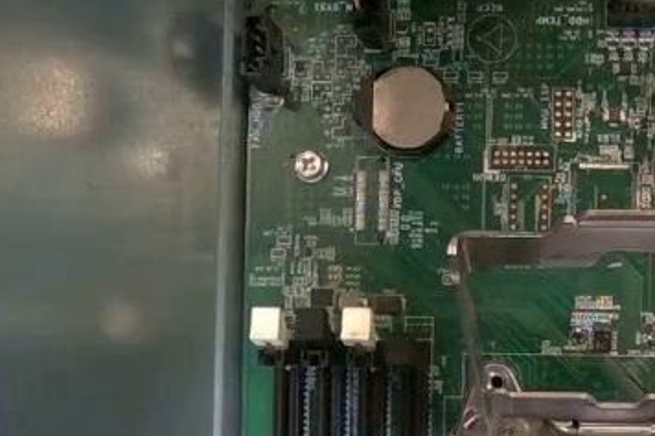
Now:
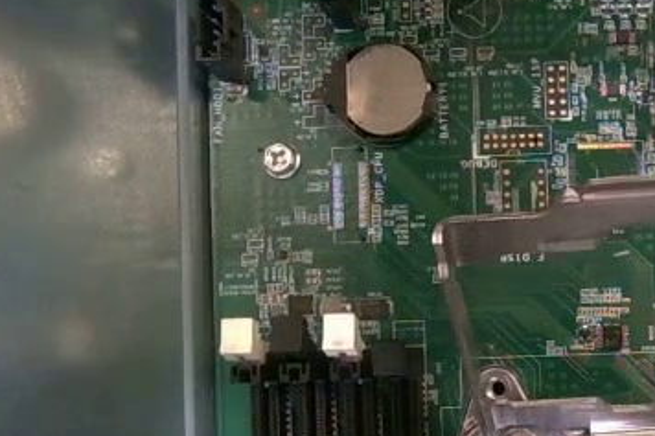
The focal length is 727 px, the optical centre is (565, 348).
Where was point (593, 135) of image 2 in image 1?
[594, 156]
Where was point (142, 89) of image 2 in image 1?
[191, 97]
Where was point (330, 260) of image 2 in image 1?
[350, 258]
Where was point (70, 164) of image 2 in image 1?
[122, 164]
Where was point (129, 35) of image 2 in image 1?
[182, 49]
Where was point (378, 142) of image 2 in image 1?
[398, 154]
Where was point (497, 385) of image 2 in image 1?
[496, 379]
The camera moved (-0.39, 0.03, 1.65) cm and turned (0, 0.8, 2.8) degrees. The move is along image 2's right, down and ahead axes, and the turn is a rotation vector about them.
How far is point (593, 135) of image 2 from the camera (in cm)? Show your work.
In image 1: (594, 156)
Lens distortion: small
Without the rotation = (594, 156) rotated by (0, -0.8, -2.8) degrees = (574, 155)
Parallax in y = 155 − 135 = 20 px
Pixels from centre = 155 − 348 = -193 px
Depth = (focal length × move down − pixels from centre × move ahead) ÷ parallax = (727 × 0.03 − (-193) × 1.65) ÷ 20 = (21.81 − (-318.45)) ÷ 20 = 340.26 ÷ 20 = 17.0 cm
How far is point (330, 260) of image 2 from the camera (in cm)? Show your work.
In image 1: (350, 258)
Lens distortion: small
Without the rotation = (350, 258) rotated by (0, -0.8, -2.8) degrees = (335, 269)
Parallax in y = 269 − 260 = 9 px, too small to triangulate
Estimated depth ≈ 16.3 cm
